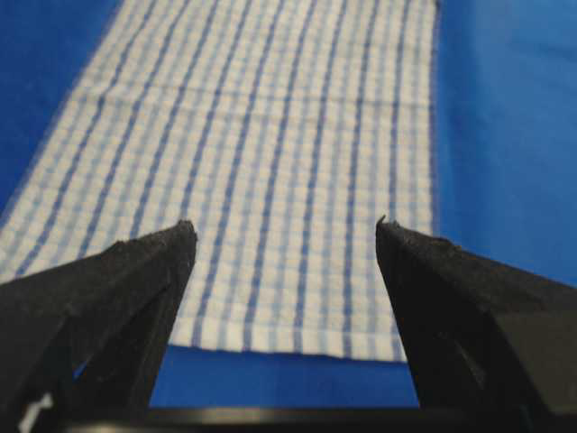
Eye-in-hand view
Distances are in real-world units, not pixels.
Question: How long would a straight line from the spot at x=422, y=230 to the spot at x=306, y=77 be?
Answer: I'd say 15.7 cm.

Question: Need the farther of the spot at x=109, y=154 and the spot at x=246, y=23 from the camera.
Answer: The spot at x=246, y=23 is the more distant one.

Question: Looking at this photo, what's the depth of the towel seen at x=270, y=134?
Answer: Estimated at 40.2 cm.

Question: What's the depth to the spot at x=306, y=77?
Answer: It's 43.8 cm away.

Question: what's the real distance the towel seen at x=270, y=134 to the spot at x=448, y=373
Answer: About 29.4 cm apart.

Question: Guess how far the spot at x=58, y=51 is from the lens.
Answer: Around 44.8 cm.

Question: Which is the far one, the spot at x=422, y=230 or the spot at x=496, y=48?
Answer: The spot at x=496, y=48, it's more distant.

Question: What is the distance between the camera and the spot at x=448, y=373?
Answer: Roughly 12.5 cm.

